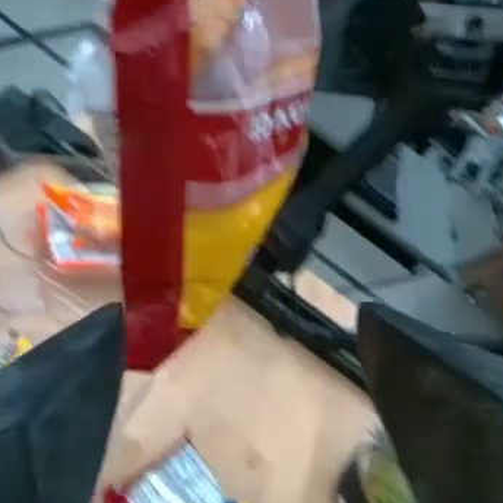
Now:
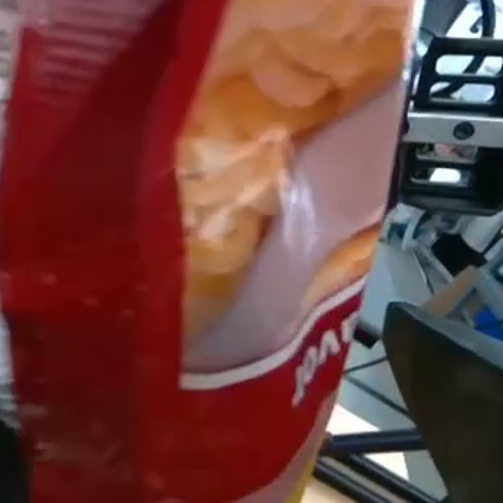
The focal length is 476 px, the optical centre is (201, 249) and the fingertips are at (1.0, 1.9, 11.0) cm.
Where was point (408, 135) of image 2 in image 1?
[426, 23]
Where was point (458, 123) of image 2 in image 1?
[468, 14]
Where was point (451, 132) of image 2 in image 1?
[462, 22]
